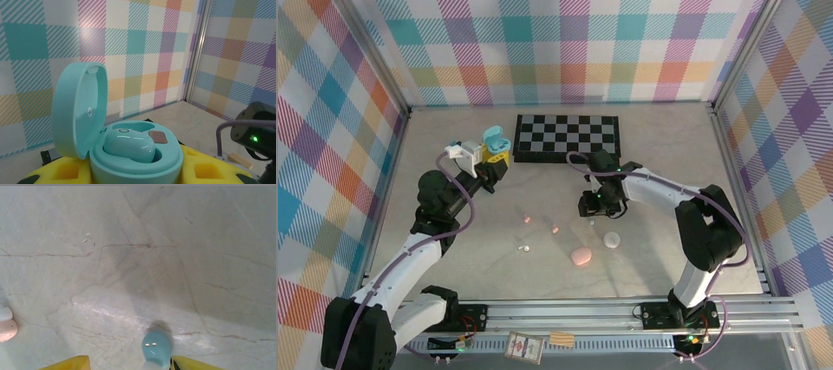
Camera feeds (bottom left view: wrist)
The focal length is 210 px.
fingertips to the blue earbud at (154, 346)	3.3cm
